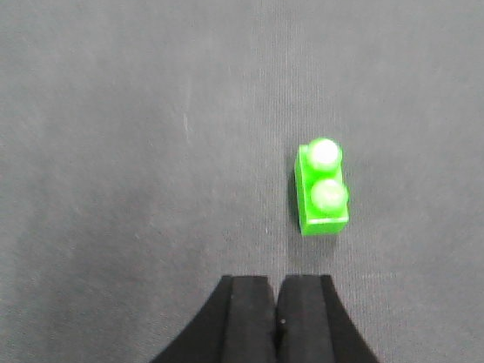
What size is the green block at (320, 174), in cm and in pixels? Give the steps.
Real size ≈ 7.6 cm
Endpoints: (317, 139), (326, 233)
Size in the image = √((326 - 317)² + (233 - 139)²) = 94 px
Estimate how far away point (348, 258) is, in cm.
34.5
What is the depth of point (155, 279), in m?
0.329
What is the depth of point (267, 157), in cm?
37.9
